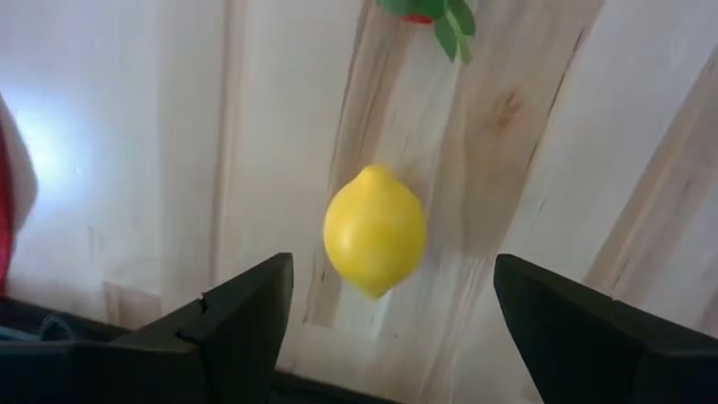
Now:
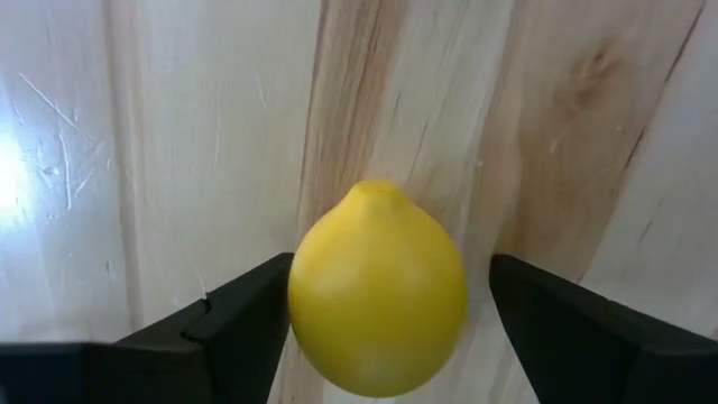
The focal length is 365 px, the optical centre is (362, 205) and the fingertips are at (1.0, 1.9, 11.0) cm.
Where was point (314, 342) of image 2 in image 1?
[335, 256]
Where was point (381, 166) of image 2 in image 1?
[382, 157]
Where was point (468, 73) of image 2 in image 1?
[433, 107]
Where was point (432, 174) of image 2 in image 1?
[412, 164]
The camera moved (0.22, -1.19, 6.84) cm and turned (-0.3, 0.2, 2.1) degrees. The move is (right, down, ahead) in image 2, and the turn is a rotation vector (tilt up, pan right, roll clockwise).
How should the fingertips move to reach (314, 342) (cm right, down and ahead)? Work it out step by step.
Same point in image 1: (335, 256)
Lens distortion: small
Without the rotation = (335, 256) rotated by (0.3, -0.2, -2.1) degrees = (336, 255)
Parallax in y = 255 - 342 = -87 px
Pixels from centre = 255 - 205 = 50 px
Depth = (focal length · move down - pixels from centre · move ahead) / parallax = (365 · (-1.19) - 50 · 6.84) / (-87) = (-434.35 - 342) / (-87) = -776.35 / (-87) = 8.9 cm
Right of the camera = (x - centre x) · depth / focal length = (314 - 362) · 8.9 / 365 = -1.2 cm
Down from the camera = (y - centre y) · depth / focal length = (342 - 205) · 8.9 / 365 = 3.3 cm
From the fingertips = (right, down, depth) - fingertips = (-1.2, 3.3, 8.9) - (1.0, 1.9, 11.0) = (-2.2, 1.4, -2.1) cm
If I closed now, would that point be between the fingertips? maybe
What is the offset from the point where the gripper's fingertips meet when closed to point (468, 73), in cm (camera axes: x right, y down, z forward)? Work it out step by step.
Same point in image 1: (433, 107)
Lens distortion: small
Without the rotation = (433, 107) rotated by (0.3, -0.2, -2.1) degrees = (428, 102)
Parallax in x = 428 - 468 = -40 px
Pixels from centre = 428 - 362 = 66 px
Depth = (focal length · move right - pixels from centre · move ahead) / parallax = (365 · 0.22 - 66 · 6.84) / (-40) = (80.3 - 451.44) / (-40) = -371.14 / (-40) = 9.3 cm
Right of the camera = (x - centre x) · depth / focal length = (468 - 362) · 9.3 / 365 = 2.7 cm
Down from the camera = (y - centre y) · depth / focal length = (73 - 205) · 9.3 / 365 = -3.4 cm
From the fingertips = (right, down, depth) - fingertips = (2.7, -3.4, 9.3) - (1.0, 1.9, 11.0) = (1.7, -5.3, -1.7) cm
If I closed now, would that point be between the fingertips? no
